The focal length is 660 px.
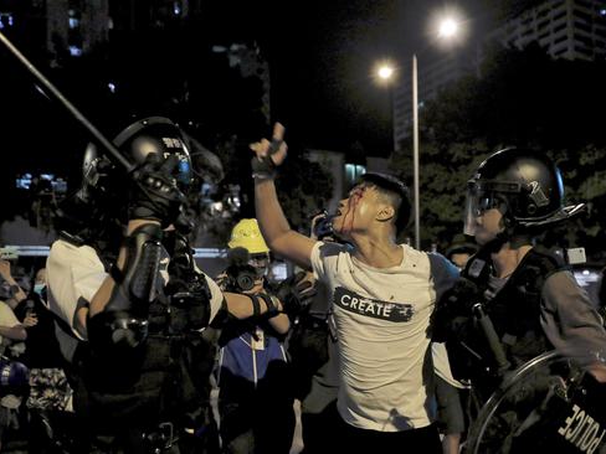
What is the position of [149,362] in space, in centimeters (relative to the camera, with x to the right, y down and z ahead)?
(-67, 60, 295)

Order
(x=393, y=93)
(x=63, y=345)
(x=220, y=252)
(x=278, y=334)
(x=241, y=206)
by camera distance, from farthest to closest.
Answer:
(x=393, y=93) > (x=220, y=252) > (x=241, y=206) > (x=278, y=334) > (x=63, y=345)

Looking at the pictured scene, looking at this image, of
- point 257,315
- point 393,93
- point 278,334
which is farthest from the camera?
point 393,93

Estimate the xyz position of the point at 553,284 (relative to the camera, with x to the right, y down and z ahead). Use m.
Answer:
(1.19, 0.28, 3.12)

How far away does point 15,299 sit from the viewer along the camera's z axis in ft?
29.5

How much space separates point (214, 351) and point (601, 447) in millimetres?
1893

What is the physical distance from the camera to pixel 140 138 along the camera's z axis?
127 inches

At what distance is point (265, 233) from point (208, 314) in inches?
35.7

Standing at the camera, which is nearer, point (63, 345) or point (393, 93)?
point (63, 345)

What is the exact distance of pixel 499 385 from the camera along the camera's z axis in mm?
2890

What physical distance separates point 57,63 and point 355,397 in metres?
19.3

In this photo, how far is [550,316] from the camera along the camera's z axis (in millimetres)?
3105

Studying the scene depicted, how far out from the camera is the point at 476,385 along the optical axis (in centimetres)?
334

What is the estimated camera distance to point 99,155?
3.19 metres

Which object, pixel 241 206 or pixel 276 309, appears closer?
pixel 276 309

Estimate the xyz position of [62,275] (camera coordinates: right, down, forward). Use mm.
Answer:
(-1049, 214, 2957)

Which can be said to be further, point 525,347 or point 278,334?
point 278,334

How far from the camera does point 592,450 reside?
274cm

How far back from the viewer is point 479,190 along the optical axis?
12.0 ft

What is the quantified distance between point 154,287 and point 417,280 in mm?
1602

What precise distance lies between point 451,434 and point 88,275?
3642mm

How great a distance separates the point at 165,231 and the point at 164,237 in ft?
0.25

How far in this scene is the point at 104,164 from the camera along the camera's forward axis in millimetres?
3154
